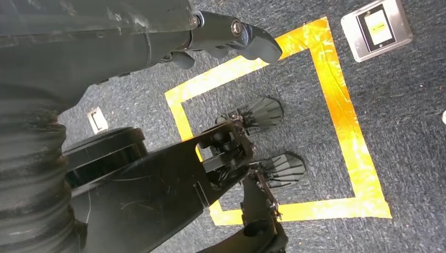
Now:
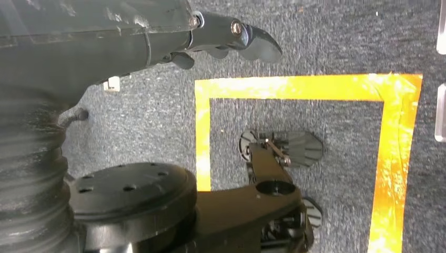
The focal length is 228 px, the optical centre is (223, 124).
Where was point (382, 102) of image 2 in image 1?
[308, 49]
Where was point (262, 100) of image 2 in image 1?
[221, 86]
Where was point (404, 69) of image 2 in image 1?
[312, 17]
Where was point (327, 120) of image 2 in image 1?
[275, 81]
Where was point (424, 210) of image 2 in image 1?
[374, 121]
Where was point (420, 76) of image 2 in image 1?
[325, 18]
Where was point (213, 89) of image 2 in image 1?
[181, 94]
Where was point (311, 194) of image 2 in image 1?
[288, 148]
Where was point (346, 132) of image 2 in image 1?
[293, 84]
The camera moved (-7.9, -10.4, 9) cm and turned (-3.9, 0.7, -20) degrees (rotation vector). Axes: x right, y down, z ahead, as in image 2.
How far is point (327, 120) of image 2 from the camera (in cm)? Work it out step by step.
Same point in image 1: (275, 81)
Lens distortion: small
With the camera's turn undone = (275, 81) rotated by (3.9, -0.7, 20) degrees = (287, 85)
Parallax in x = 287 - 327 = -40 px
Pixels from centre = 287 - 223 = 64 px
Depth = (focal length × move right - pixels from centre × move ahead) / parallax = (228 × (-7.9) - 64 × 9) / (-40) = (-1801.2 - 576) / (-40) = -2377.2 / (-40) = 59.4 cm
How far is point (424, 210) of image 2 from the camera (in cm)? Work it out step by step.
Same point in image 1: (374, 121)
Lens distortion: small
With the camera's turn undone = (374, 121) rotated by (3.9, -0.7, 20) degrees = (364, 157)
Parallax in x = 364 - 424 = -60 px
Pixels from centre = 364 - 223 = 141 px
Depth = (focal length × move right - pixels from centre × move ahead) / parallax = (228 × (-7.9) - 141 × 9) / (-60) = (-1801.2 - 1269) / (-60) = -3070.2 / (-60) = 51.2 cm
